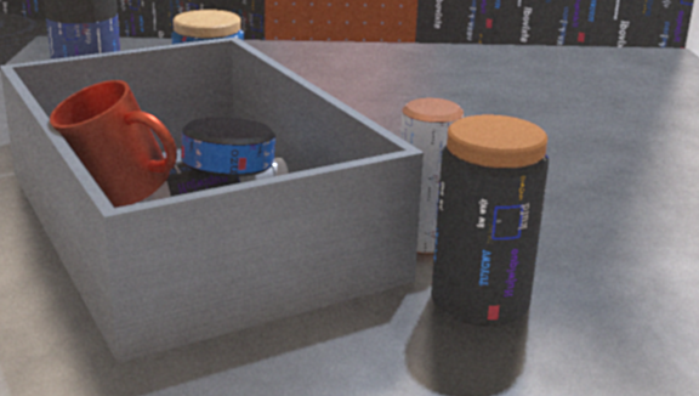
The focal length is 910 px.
Q1. Please tell me the depth of the jar located at x=489, y=219 as seen from the camera. I need it in meters. Roughly is fine. Leave out the unit.
A1. 0.67

Q2. which is nearer, point x=215, y=292 or point x=200, y=80
A2. point x=215, y=292

Q3. What's the range from the camera to the can located at x=227, y=146, in meters? Roughly is fine. Leave out the unit.
A3. 0.78

